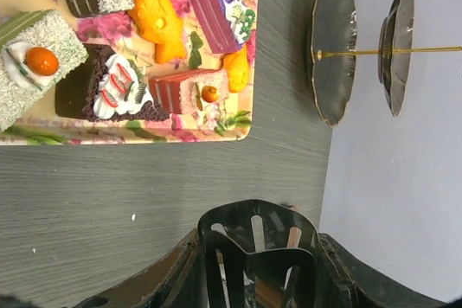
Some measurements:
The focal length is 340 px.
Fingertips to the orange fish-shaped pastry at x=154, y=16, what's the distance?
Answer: 7.8 in
